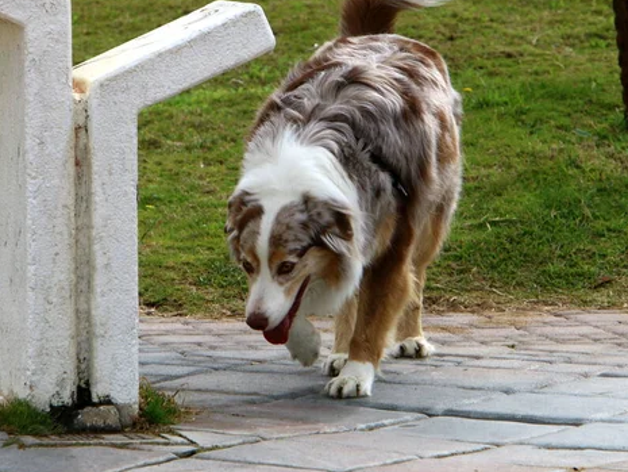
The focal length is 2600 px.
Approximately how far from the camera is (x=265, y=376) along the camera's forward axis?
10.6 m

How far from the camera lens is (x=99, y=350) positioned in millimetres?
8228

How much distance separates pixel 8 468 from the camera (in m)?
7.05

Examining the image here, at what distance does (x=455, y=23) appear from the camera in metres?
24.0

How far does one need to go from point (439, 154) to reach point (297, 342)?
1.16m

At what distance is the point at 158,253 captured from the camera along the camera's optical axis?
15.9 meters

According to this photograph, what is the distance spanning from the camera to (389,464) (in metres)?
7.31

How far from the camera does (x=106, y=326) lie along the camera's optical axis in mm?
8220

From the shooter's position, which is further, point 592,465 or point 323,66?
point 323,66

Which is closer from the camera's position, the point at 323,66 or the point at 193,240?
the point at 323,66

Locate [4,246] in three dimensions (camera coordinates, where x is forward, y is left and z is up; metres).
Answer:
(8.45, 1.00, -0.04)

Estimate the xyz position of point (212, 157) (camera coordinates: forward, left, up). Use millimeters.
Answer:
(19124, 745, 576)

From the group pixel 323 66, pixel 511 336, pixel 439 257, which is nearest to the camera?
pixel 323 66

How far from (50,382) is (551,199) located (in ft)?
30.0

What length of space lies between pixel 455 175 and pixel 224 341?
1.41 meters

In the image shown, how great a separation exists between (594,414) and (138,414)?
1.56m

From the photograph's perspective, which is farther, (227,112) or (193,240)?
(227,112)

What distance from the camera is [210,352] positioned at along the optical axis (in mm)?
11783

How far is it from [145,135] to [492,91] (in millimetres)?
2841

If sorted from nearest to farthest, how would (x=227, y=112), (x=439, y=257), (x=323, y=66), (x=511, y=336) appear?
(x=323, y=66)
(x=511, y=336)
(x=439, y=257)
(x=227, y=112)

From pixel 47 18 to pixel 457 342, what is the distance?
4.91m

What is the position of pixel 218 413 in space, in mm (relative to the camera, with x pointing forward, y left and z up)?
(8947, 330, -609)

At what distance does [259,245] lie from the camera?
30.6 feet
